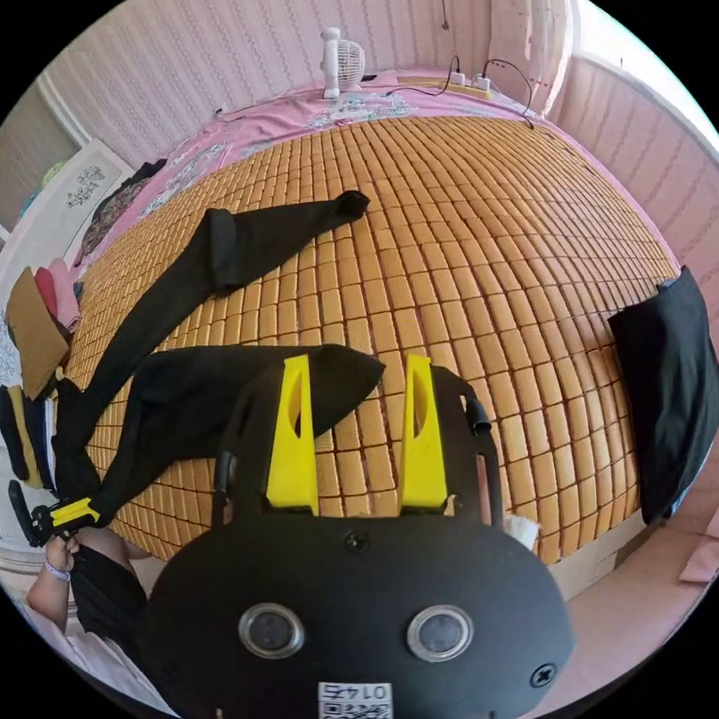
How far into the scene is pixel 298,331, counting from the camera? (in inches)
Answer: Roughly 10 in.
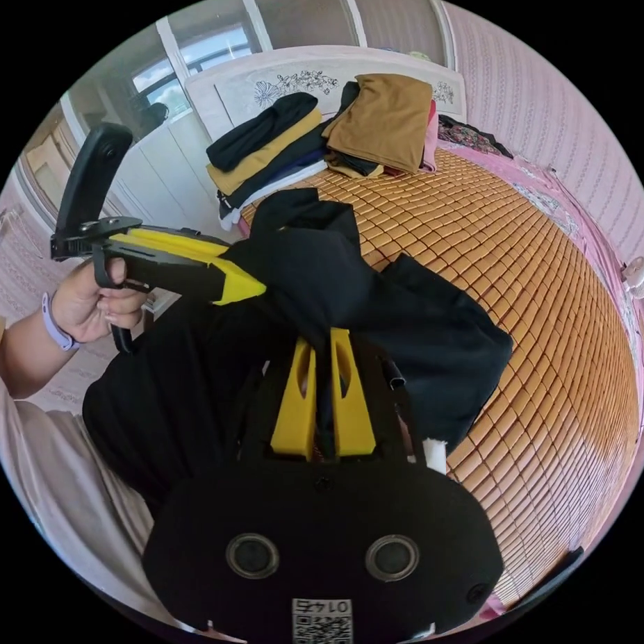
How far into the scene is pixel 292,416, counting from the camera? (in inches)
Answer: Roughly 3 in.
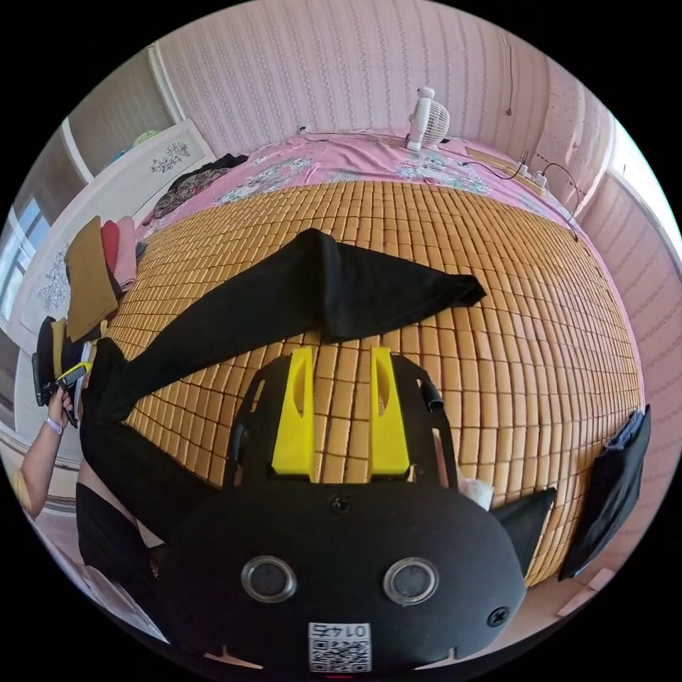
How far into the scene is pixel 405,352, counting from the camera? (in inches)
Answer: Roughly 9 in.
